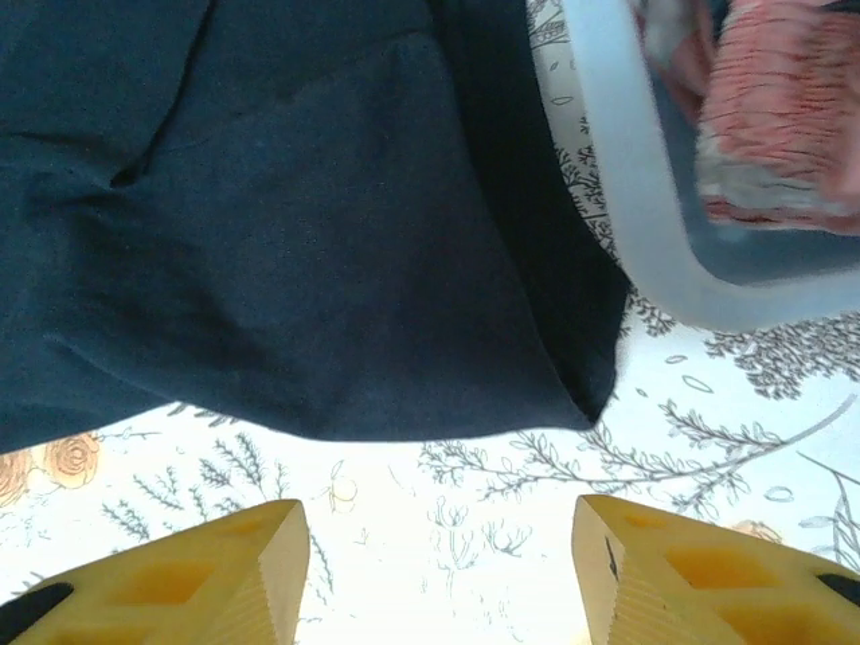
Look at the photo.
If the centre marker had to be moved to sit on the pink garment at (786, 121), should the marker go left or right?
right
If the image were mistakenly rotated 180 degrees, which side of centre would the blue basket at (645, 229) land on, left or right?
left
